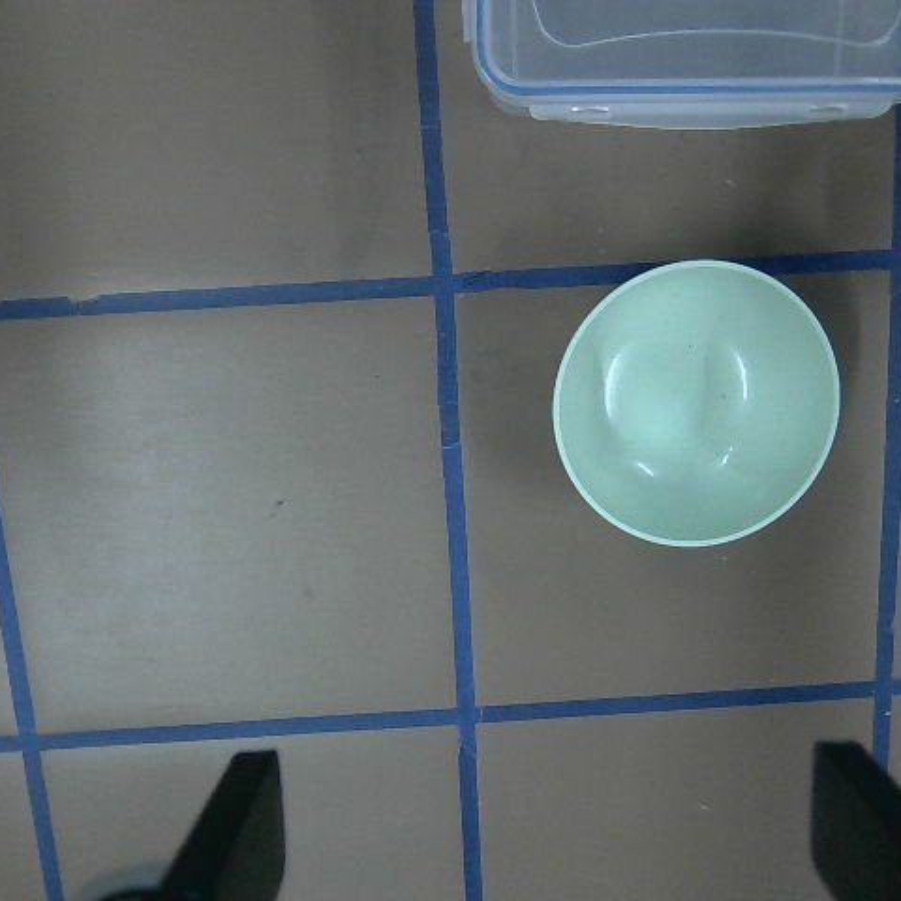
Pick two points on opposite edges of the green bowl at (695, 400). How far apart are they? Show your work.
Actual span ~ 13.5 cm
Edge pixels: (696, 261), (696, 545)
Span in the image = 545 - 261 = 284 px
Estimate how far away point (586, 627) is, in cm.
48.5
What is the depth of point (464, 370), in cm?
45.6
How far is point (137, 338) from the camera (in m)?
0.45
